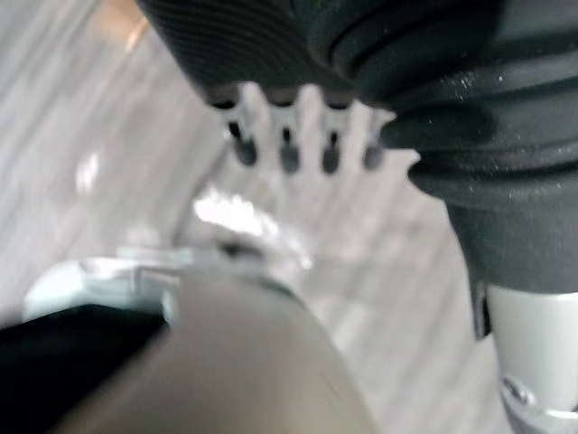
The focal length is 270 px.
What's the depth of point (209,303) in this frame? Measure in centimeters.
~20.5 centimeters.
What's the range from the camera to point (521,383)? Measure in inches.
~2.9 inches.
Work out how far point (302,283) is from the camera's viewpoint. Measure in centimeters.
~54.7 centimeters.
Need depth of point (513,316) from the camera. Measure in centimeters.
~6.3 centimeters.
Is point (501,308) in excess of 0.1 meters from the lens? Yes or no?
No.
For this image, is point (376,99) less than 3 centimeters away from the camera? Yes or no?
No.
